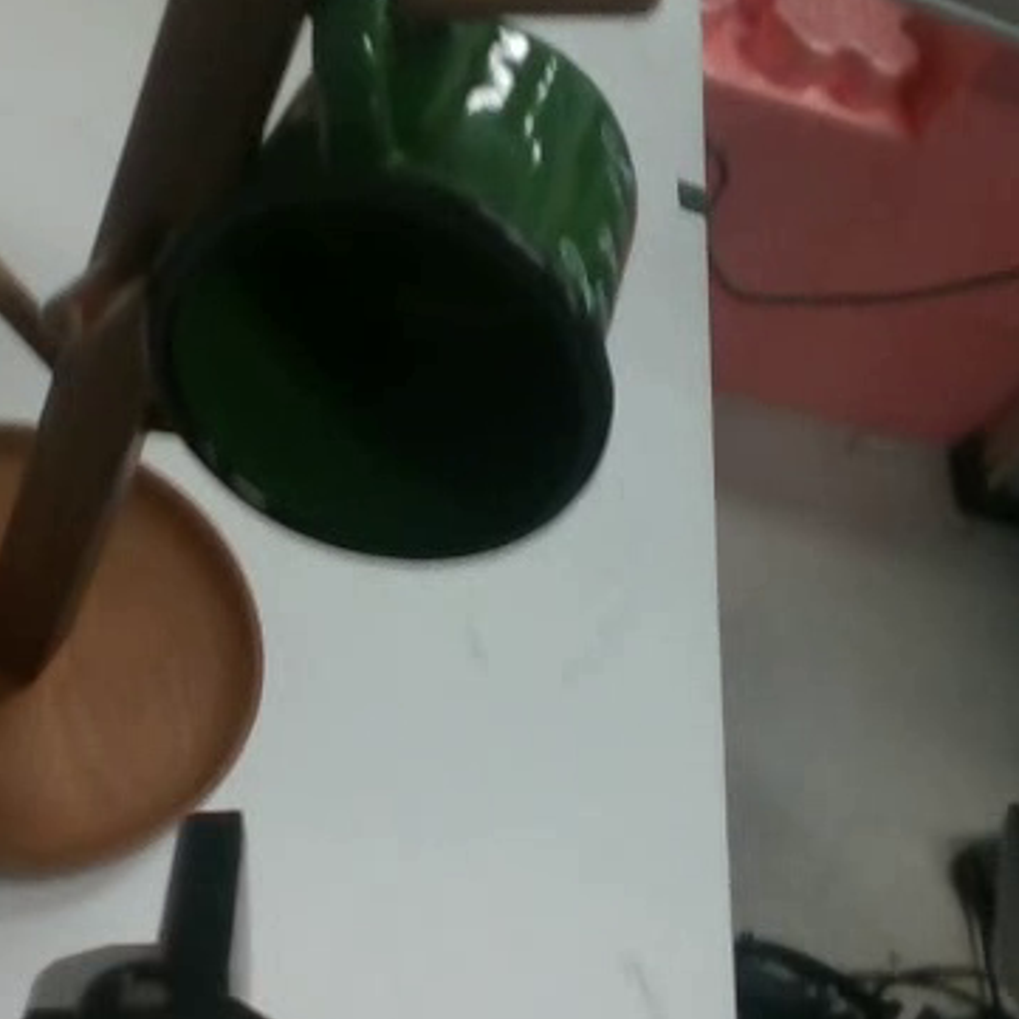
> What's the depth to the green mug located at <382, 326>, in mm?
Around 380 millimeters
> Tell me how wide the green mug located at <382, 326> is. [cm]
Around 7.5 centimeters
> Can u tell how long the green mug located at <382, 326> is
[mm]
Around 106 millimeters
